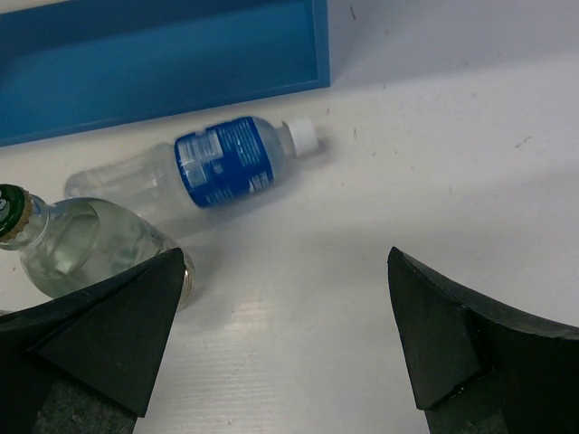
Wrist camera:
How far left/right must the TCP travel to sit in line with the short bottle at (81, 249)? Answer in m. Number only. Count right as positive. Not visible? Then just say 'N/A'.
-0.107
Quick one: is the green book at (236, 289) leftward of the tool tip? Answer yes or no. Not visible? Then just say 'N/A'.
N/A
